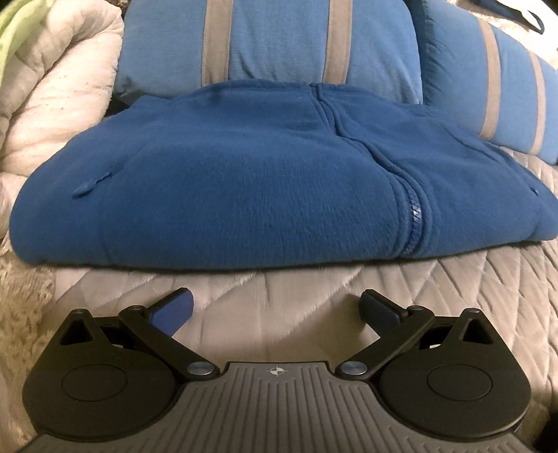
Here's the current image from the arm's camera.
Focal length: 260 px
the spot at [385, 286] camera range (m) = 0.157
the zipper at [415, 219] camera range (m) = 0.134
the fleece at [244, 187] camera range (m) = 0.131
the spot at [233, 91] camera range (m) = 0.318
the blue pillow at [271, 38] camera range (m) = 0.334
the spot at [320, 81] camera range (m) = 0.385
